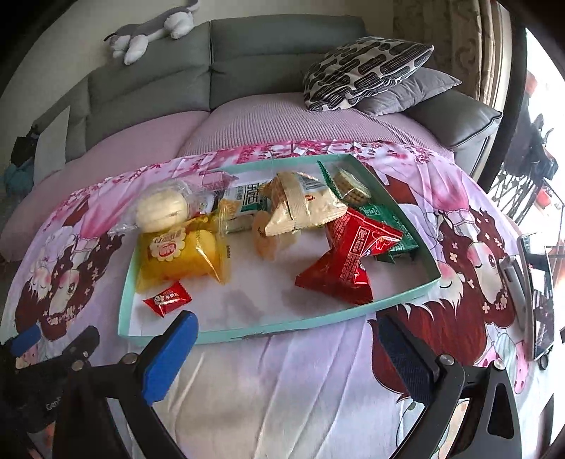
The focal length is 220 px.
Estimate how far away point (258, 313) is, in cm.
17.9
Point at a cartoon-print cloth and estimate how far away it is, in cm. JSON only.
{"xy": [283, 388], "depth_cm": 13.9}
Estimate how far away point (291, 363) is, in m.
0.15
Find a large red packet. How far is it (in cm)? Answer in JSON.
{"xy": [350, 261], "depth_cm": 15.8}
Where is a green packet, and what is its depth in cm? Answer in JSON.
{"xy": [407, 243], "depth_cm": 18.8}
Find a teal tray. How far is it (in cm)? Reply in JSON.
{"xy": [247, 334], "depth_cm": 15.0}
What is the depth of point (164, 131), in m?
0.57
